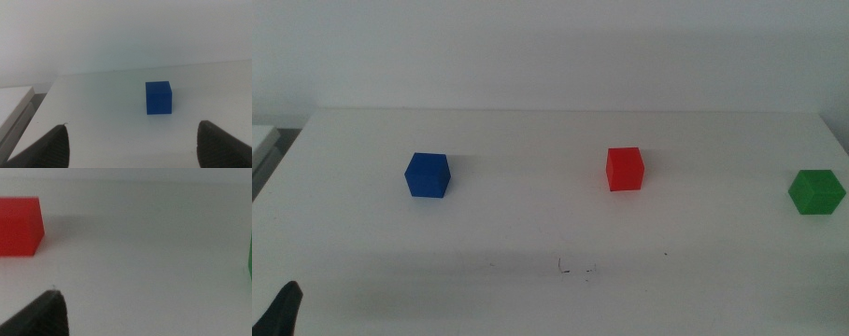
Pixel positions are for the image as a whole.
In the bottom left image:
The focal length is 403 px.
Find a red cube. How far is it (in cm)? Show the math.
Pixel: (12, 227)
Endpoints: (12, 197), (12, 256)
Span in the image = 256 - 197 = 59 px
True span ≈ 6.8 cm
Distance = focal length × true span / span in the image = 403 × 6.8 / 59 = 46.4 cm
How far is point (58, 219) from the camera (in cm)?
53.1
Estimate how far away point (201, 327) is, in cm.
35.7
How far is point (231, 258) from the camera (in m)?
0.45
